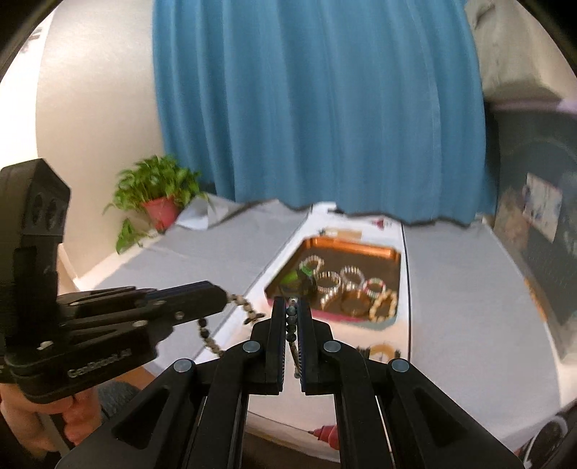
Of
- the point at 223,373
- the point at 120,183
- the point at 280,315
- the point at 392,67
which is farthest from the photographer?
the point at 120,183

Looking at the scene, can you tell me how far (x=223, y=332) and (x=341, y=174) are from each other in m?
0.56

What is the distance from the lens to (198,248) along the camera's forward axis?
25.64 inches

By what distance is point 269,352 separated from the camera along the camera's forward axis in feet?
0.26

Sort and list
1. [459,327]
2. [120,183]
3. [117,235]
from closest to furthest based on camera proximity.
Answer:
[459,327]
[120,183]
[117,235]

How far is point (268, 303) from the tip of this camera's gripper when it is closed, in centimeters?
29.9

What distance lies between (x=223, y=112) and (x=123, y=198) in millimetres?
492

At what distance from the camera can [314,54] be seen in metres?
0.53

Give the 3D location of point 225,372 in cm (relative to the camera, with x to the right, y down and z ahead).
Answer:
(-2.1, 4.4, 6.4)

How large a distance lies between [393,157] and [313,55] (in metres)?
0.43

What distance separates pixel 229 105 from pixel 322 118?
0.33 meters

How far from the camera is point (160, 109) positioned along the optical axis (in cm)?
76.3

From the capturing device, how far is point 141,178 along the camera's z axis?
648 mm

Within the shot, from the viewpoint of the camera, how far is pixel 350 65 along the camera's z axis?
1.532 ft

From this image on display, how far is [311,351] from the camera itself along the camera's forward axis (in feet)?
0.26

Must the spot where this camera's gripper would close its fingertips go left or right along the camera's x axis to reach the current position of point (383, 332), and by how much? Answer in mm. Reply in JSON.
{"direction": "right", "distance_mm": 154}

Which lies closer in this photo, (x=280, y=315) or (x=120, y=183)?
(x=280, y=315)

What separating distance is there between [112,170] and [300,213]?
795 mm

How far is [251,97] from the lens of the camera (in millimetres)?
672

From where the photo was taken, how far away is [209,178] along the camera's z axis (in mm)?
883

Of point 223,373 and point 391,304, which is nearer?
point 223,373

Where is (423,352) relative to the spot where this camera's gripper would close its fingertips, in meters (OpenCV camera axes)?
(0.209, 0.132, 0.138)

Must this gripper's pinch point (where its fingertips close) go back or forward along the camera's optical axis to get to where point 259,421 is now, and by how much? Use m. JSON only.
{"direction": "forward", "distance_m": 0.095}

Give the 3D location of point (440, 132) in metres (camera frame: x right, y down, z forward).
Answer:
(0.432, -0.316, 0.462)

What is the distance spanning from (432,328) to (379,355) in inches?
4.42

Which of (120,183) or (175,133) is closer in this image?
(120,183)

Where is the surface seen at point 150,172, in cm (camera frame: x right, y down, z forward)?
(-52.0, -26.8, 68.7)
